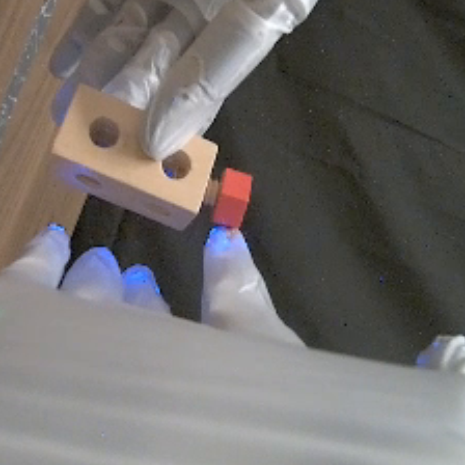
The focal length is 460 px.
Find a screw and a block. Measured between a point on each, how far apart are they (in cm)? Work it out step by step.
Screw: at (231, 198), depth ≈ 16.1 cm
Block: at (138, 156), depth ≈ 16.9 cm
Offset across the image ≈ 3.7 cm
Depth offset = 16.9 - 16.1 = 0.8 cm
Distance = √(offset across the image² + depth offset²) = √(3.7² + 0.8²) = 3.8 cm
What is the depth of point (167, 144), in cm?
17.0
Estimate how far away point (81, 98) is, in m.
0.162
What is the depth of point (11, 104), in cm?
34.8
